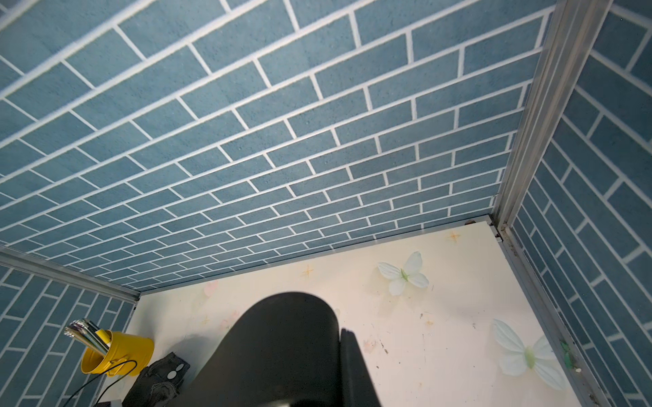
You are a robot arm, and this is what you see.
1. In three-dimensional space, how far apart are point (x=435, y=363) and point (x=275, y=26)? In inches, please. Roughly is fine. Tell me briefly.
Roughly 22 in in a straight line.
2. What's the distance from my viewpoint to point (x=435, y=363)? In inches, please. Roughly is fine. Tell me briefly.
Approximately 17 in.
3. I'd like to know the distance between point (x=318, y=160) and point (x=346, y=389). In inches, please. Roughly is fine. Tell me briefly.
roughly 15 in
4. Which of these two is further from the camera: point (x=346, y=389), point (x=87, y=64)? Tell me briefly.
Farther: point (x=87, y=64)
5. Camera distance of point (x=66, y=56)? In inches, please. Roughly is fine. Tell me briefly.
11 in from the camera.
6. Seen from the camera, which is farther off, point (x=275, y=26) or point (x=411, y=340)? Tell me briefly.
Point (x=411, y=340) is the more distant one.
